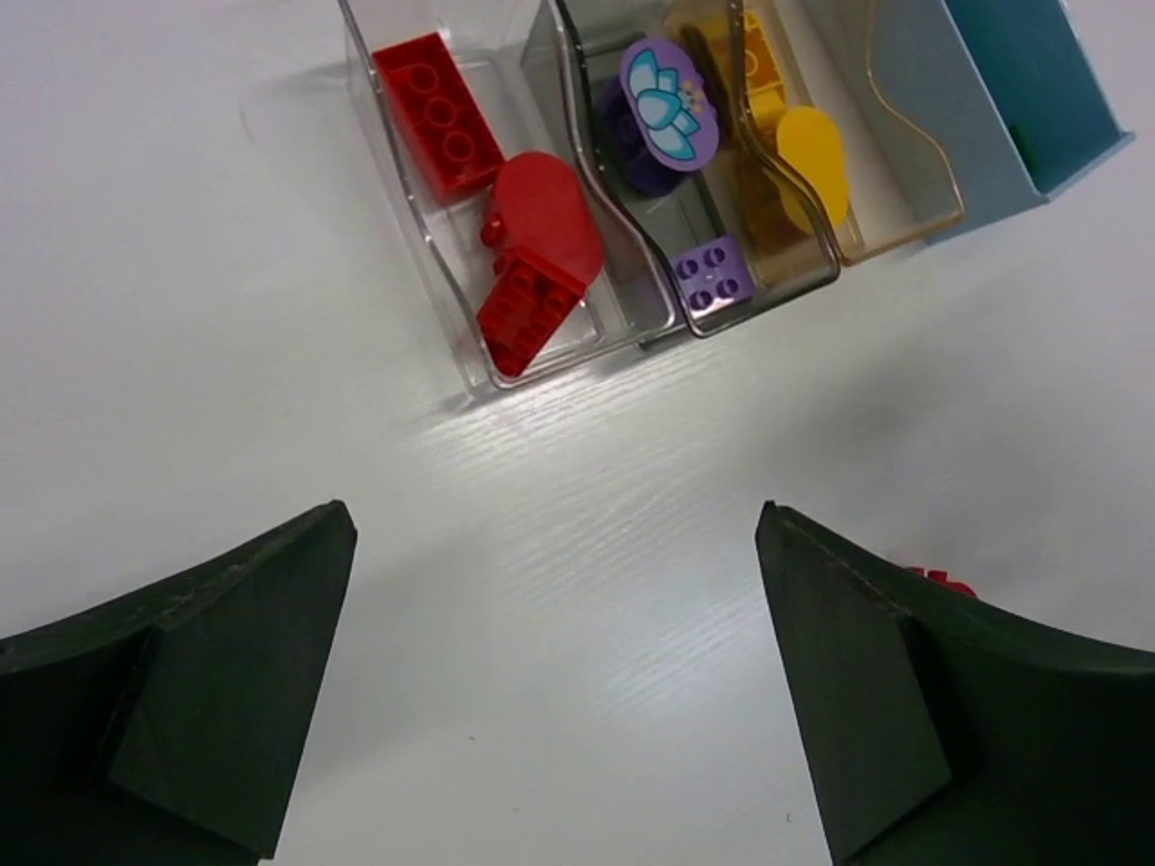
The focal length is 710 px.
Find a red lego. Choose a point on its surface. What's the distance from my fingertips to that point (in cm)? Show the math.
Where the fingertips would meet: at (552, 522), depth ≈ 14.9 cm
Red lego: at (443, 127), depth ≈ 30.0 cm
Forward = object depth − fingertip depth = 30.0 − 14.9 = 15.1 cm
Right of the fingertips ≈ -5.4 cm
Down from the fingertips ≈ -14.9 cm
Distance = √(forward² + right² + down²) = √(15.1² + (-5.4)² + (-14.9)²) = 21.9 cm
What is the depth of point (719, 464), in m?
0.36
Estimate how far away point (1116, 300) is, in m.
0.45
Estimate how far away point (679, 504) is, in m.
0.35
